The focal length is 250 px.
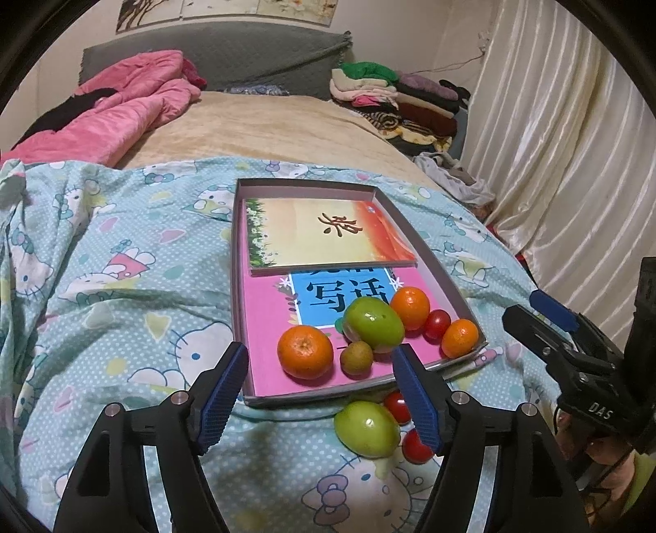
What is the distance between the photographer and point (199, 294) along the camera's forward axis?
199 millimetres

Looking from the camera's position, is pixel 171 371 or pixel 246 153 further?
pixel 246 153

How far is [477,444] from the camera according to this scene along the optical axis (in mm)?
51

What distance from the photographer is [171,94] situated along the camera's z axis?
2.384ft

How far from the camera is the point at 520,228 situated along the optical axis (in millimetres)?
1114

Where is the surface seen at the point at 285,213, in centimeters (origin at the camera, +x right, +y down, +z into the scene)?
(-4.8, -8.7, 31.8)

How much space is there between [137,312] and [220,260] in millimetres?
101

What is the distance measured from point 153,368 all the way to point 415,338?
23.7cm

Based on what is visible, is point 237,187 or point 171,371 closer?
point 171,371

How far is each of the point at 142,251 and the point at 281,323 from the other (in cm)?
17.5

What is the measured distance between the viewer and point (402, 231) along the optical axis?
34.3cm

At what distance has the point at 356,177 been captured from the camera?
0.462 metres

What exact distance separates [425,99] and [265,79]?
1140 mm

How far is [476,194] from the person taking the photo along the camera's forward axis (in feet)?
3.704

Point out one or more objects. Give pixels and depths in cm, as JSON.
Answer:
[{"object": "small brown fruit", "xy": [356, 358], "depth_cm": 18.1}, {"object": "green fruit", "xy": [374, 325], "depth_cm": 18.9}, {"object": "cherry tomato", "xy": [436, 324], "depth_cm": 22.1}, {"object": "shallow grey box", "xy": [446, 282], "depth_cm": 26.6}]

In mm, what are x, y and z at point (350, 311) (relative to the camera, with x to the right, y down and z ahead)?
(22, 24, 199)

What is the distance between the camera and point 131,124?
1.285ft

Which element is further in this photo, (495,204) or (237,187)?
(495,204)
